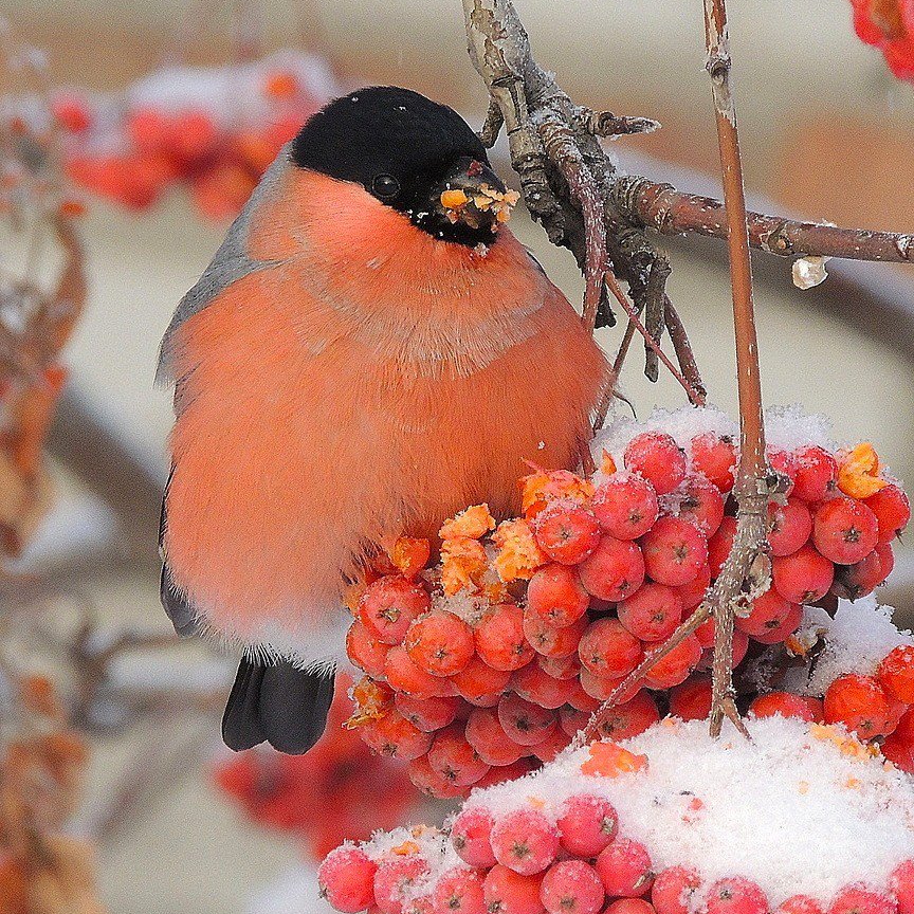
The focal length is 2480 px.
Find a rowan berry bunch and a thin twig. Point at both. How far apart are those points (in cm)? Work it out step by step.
Rowan berry bunch: at (603, 593), depth: about 47.5 cm
Thin twig: at (752, 444), depth: about 44.8 cm
Gap in the image plane: about 3.8 cm
Depth gap = 47.5 - 44.8 = 2.7 cm
Distance = sqrt(gap in the image plane^2 + depth gap^2) = sqrt(3.8^2 + 2.7^2) = 4.7 cm
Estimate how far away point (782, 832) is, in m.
0.469
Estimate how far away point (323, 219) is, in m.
0.608
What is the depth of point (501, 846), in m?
0.467
